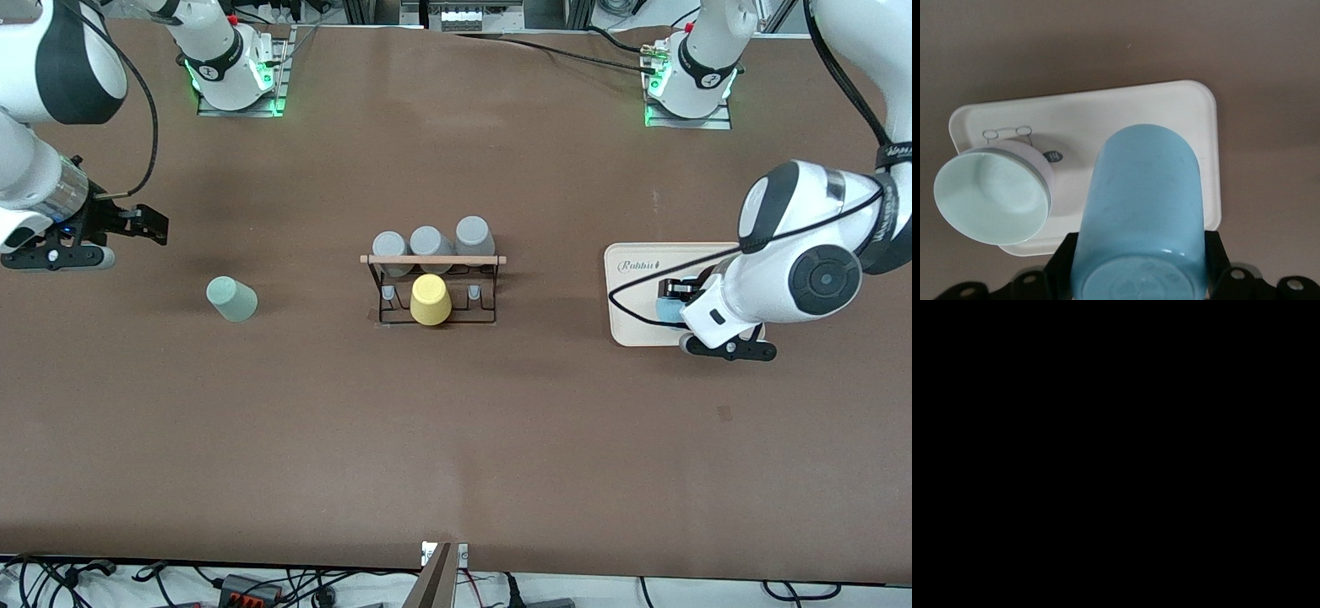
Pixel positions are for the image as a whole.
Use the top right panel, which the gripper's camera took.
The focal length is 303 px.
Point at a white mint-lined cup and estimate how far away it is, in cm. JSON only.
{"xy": [992, 197], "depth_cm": 37.1}
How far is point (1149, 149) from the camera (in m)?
0.170
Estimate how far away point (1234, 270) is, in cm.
11.4
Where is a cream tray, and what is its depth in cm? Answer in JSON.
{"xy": [1168, 101], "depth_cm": 34.4}
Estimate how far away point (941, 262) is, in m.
0.432
